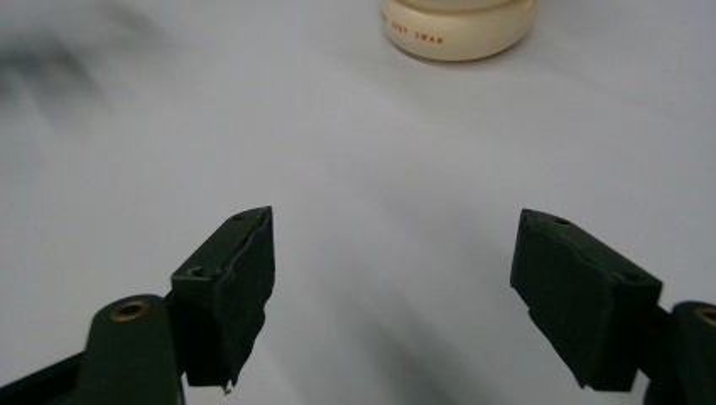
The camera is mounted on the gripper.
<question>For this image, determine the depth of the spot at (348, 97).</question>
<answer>Its depth is about 224 millimetres.</answer>
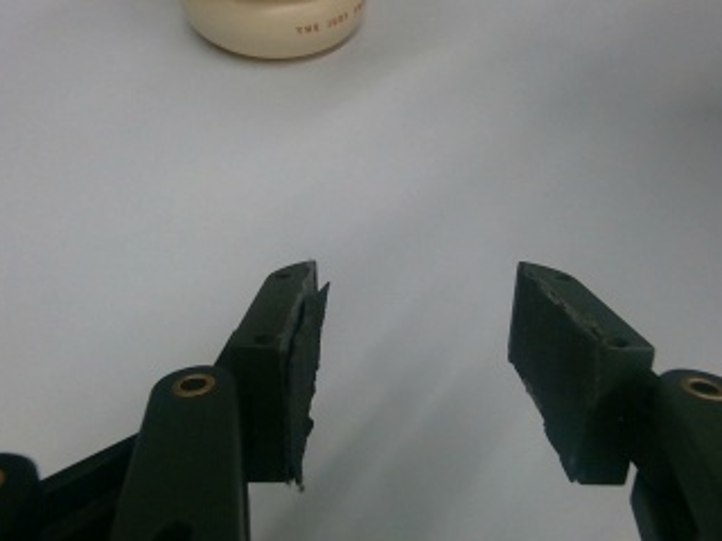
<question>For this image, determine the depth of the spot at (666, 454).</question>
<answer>Its depth is about 62 millimetres.</answer>
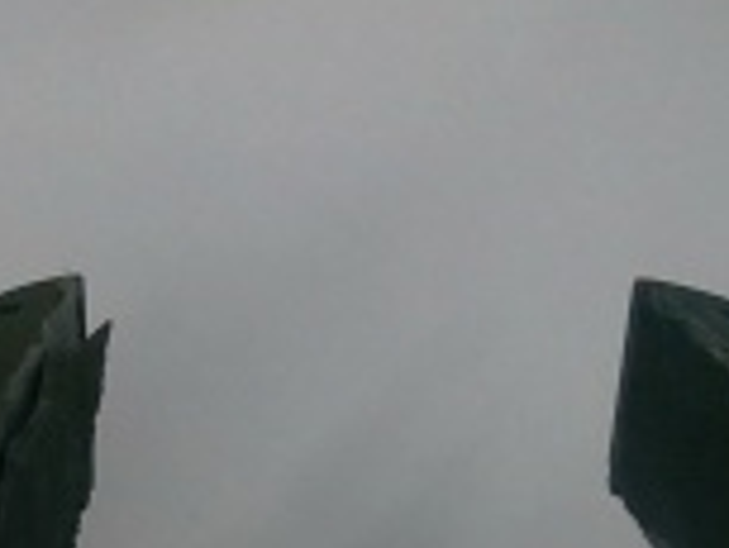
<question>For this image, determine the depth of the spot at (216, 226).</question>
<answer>Its depth is about 205 millimetres.</answer>
